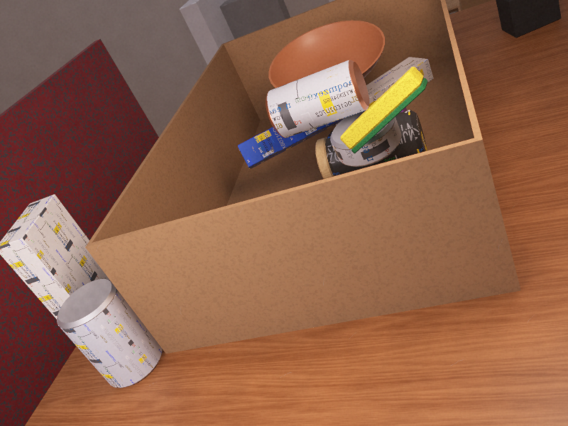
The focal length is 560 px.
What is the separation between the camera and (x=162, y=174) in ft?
2.46

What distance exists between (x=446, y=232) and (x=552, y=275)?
11.8 cm

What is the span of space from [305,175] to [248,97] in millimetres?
303

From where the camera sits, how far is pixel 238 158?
39.00 inches

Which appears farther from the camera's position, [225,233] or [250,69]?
[250,69]

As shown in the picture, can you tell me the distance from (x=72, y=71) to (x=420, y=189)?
1.09m

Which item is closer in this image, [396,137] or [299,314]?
[299,314]

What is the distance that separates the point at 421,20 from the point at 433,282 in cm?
59.8

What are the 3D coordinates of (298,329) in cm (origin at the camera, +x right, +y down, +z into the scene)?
(1.6, 12.5, 61.1)

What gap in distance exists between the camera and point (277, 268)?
0.56 metres

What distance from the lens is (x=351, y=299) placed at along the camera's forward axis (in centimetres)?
57.3

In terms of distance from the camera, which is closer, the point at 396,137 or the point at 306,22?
the point at 396,137

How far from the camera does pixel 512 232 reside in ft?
1.97

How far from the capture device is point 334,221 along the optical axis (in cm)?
51.7

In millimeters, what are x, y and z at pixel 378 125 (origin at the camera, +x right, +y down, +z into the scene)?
(101, -93, 599)

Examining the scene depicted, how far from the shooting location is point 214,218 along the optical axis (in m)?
0.54

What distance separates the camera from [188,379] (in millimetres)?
619
